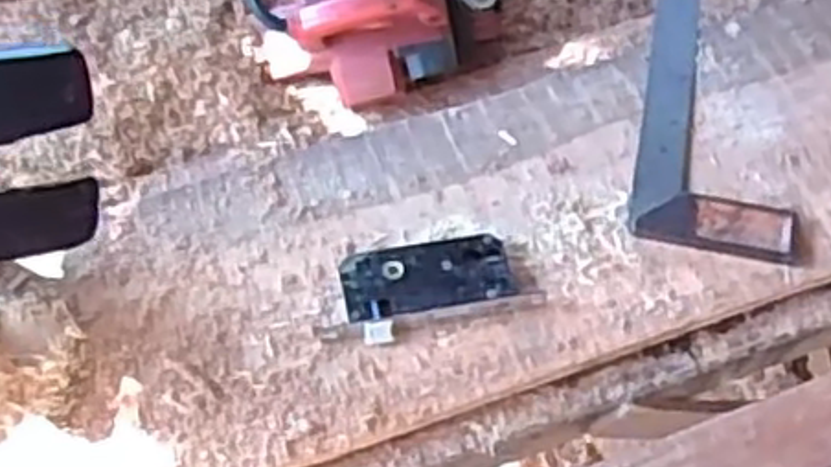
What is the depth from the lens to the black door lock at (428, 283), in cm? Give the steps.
Edge pixels: (314, 330), (539, 288)
Real size parallel to the image plane ≈ 16.3 cm
Apparent size = √((539 − 314)² + (330 − 288)²) = 229 px
Focal length ≈ 1170 px
Depth = focal length × real size / apparent size = 1170 × 16.3 / 229 = 83.3 cm
